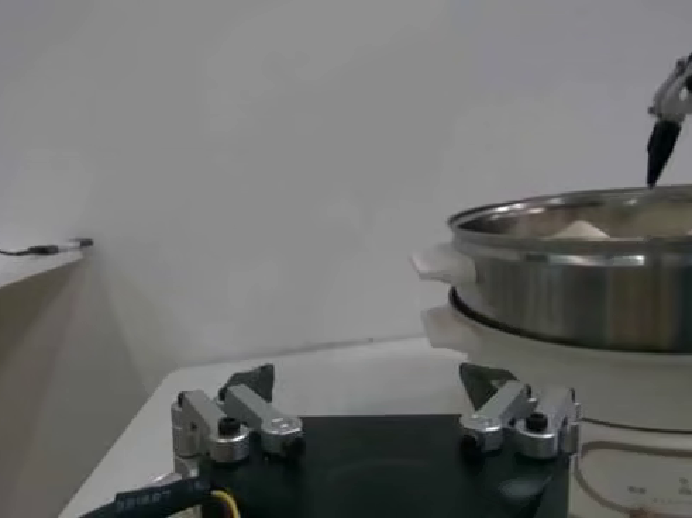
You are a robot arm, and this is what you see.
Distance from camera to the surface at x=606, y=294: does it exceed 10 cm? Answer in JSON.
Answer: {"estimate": true}
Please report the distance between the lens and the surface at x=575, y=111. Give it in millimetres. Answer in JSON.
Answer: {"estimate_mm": 690}
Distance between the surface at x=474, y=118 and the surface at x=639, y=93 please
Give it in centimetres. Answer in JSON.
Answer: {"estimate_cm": 25}
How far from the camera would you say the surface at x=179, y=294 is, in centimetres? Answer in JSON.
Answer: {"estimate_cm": 72}
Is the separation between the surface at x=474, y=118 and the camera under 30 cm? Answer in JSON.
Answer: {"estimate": false}
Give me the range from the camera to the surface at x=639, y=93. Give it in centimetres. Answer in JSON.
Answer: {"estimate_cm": 69}
